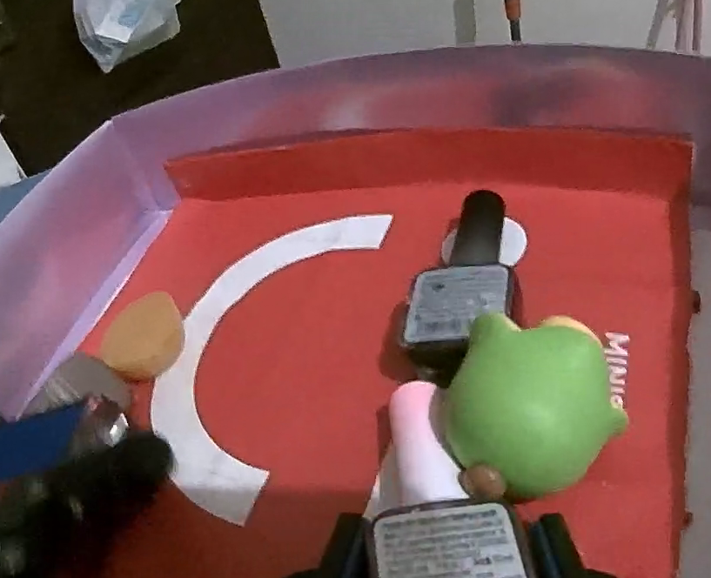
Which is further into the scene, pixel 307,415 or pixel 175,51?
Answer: Pixel 175,51.
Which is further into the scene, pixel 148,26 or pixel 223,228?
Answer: Pixel 148,26.
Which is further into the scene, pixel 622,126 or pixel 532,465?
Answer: Pixel 622,126.
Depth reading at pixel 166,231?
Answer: 28.2 centimetres.
